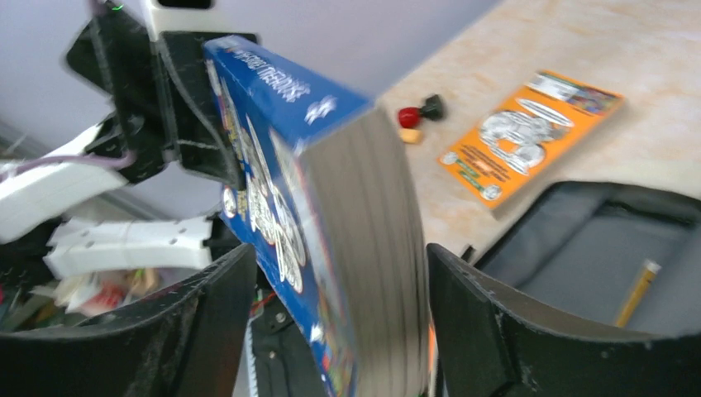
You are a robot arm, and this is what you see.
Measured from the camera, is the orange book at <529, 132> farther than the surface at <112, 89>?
Yes.

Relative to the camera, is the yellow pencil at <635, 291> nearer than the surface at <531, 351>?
No.

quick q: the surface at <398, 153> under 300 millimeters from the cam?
Yes.

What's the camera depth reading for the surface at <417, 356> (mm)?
~138 millimeters.

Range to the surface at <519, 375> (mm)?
~69 millimeters.

